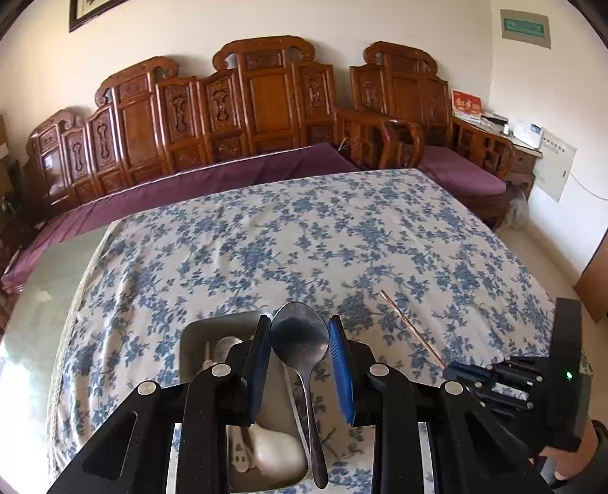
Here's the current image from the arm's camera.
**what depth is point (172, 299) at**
374mm.

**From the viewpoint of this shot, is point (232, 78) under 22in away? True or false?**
False.

